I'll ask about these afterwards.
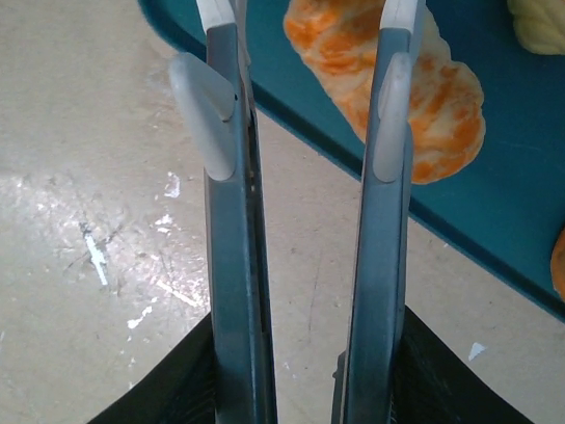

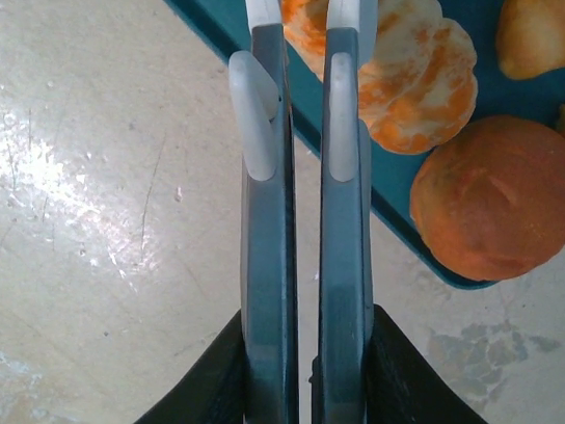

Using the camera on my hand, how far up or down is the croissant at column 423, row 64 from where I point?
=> up 4.3 cm
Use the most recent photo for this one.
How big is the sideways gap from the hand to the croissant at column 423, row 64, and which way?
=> right 4.2 cm
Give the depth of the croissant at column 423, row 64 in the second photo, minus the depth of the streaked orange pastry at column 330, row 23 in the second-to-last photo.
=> -2.4 cm
